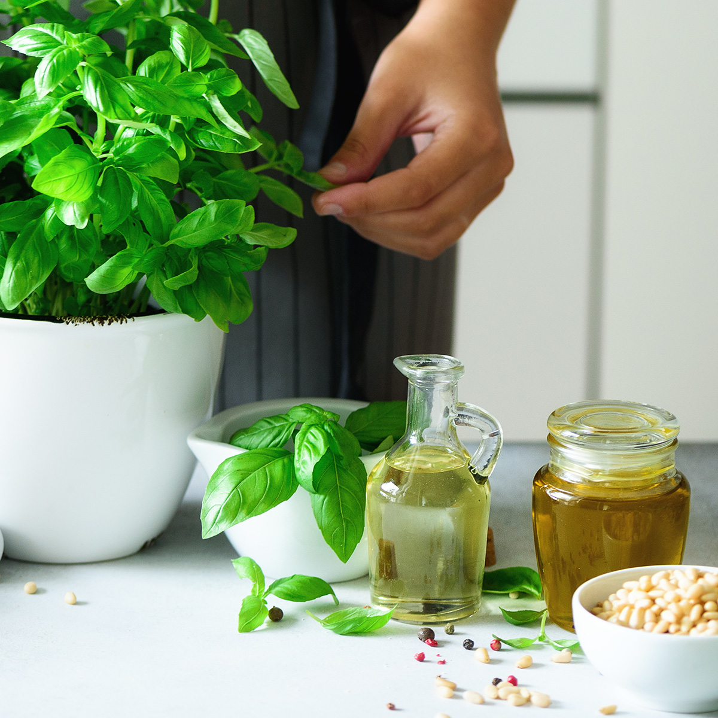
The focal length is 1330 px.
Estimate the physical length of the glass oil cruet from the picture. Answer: 136mm
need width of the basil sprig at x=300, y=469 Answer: 108mm
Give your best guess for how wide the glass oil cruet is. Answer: 62mm
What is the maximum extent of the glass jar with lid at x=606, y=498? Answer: 115mm
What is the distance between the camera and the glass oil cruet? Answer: 670mm
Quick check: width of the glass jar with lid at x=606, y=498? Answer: 78mm
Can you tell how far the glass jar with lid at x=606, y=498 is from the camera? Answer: 647mm
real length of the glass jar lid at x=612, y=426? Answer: 67mm
